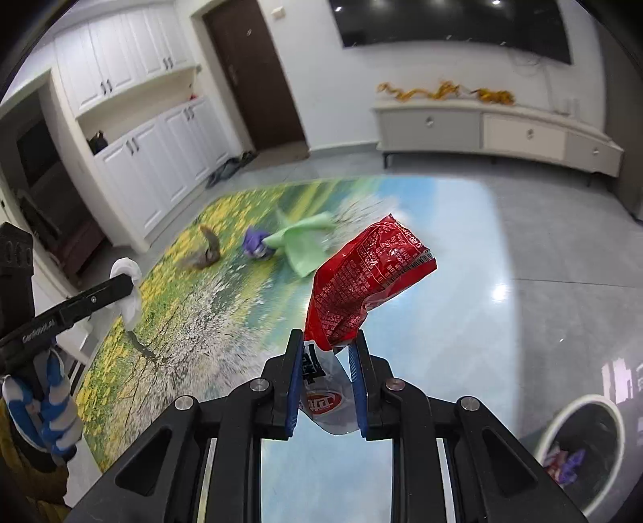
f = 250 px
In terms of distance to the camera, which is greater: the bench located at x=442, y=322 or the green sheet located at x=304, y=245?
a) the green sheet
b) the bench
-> a
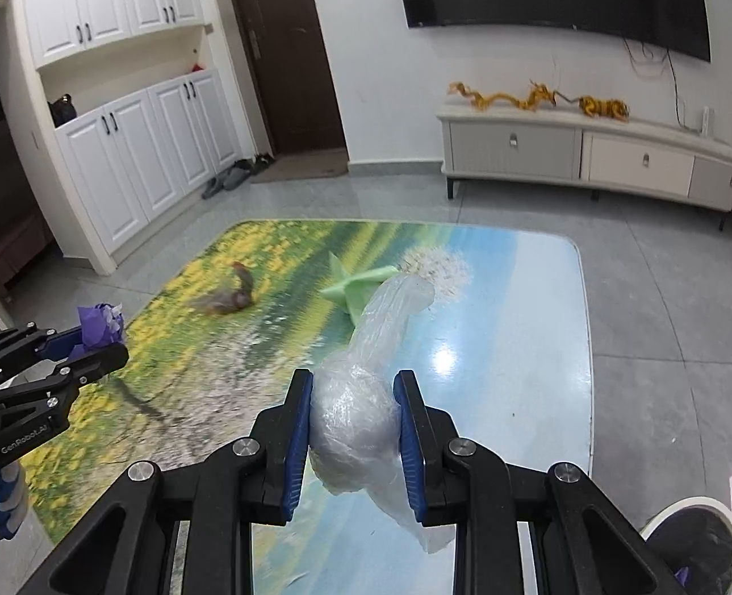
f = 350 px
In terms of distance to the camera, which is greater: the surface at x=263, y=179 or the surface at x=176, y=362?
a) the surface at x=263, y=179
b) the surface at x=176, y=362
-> a
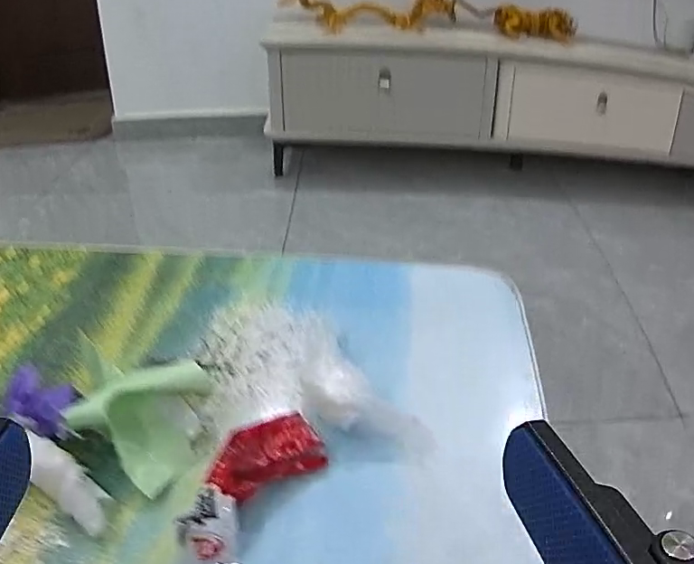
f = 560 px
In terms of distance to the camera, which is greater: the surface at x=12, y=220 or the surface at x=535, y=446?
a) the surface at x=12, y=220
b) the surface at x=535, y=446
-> a
